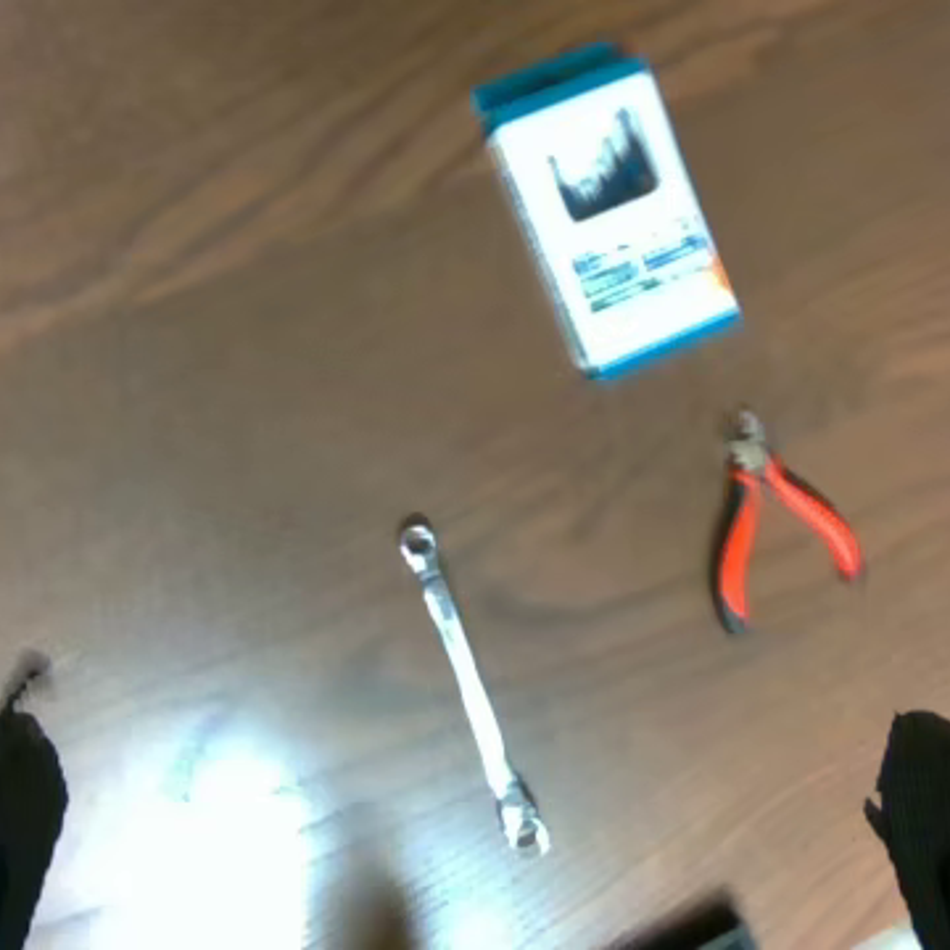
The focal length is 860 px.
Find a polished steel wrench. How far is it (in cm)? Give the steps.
Location: (518, 814)
Edges: (407, 521), (535, 857)
Span in the image = sqrt((535 - 407)**2 + (857 - 521)**2) = 360 px
Actual span ~ 17.7 cm
Distance = focal length * actual span / span in the image = 860 * 17.7 / 360 = 42.3 cm
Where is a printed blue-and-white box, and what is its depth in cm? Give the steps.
Location: (579, 130)
Edges: (551, 62), (663, 352)
Span in the image = sqrt((663 - 551)**2 + (352 - 62)**2) = 311 px
Actual span ~ 14.7 cm
Distance = focal length * actual span / span in the image = 860 * 14.7 / 311 = 40.6 cm
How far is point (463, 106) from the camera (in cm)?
39.6
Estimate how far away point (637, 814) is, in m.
0.43
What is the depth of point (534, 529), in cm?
41.1
